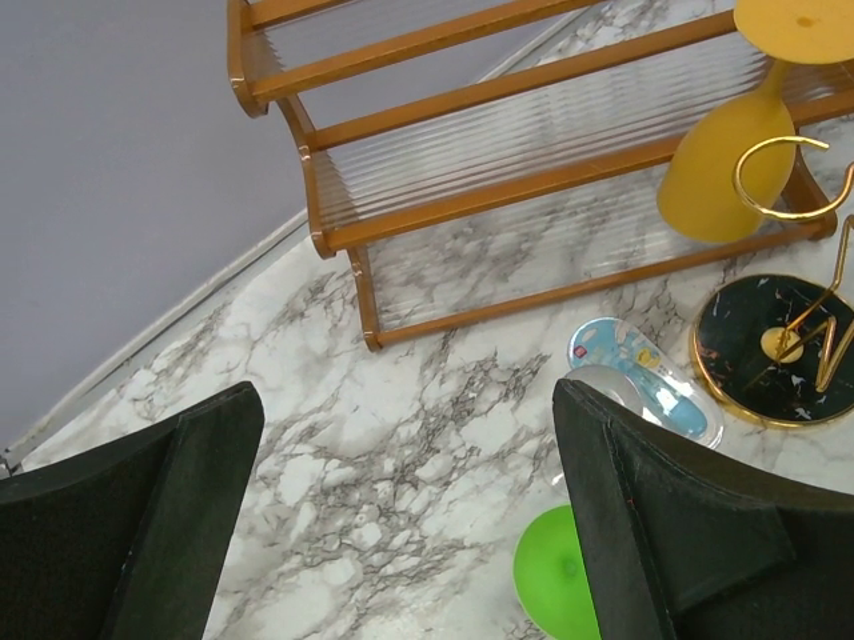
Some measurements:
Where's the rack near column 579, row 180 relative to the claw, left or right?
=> From what I can see, right.
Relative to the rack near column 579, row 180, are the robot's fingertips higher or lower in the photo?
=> In the photo, the robot's fingertips appear lower than the rack near column 579, row 180.
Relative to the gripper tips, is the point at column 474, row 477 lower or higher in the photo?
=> In the photo, the point at column 474, row 477 appears lower than the gripper tips.
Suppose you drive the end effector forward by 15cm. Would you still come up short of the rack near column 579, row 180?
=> Yes
